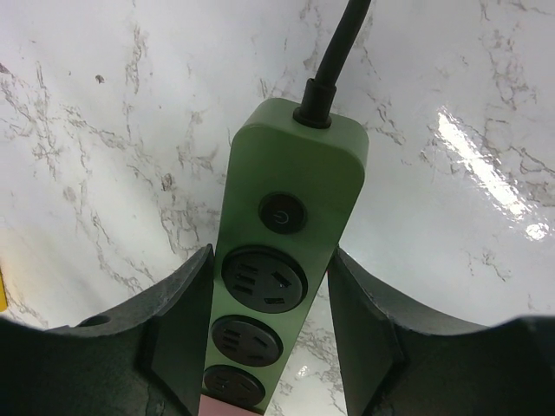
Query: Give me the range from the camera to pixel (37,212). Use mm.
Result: 285
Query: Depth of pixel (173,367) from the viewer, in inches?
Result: 3.4
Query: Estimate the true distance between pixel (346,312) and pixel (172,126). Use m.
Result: 0.166
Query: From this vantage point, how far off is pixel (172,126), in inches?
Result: 8.7
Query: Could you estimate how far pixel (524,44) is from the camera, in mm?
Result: 149
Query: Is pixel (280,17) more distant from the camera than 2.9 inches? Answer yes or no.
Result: Yes.
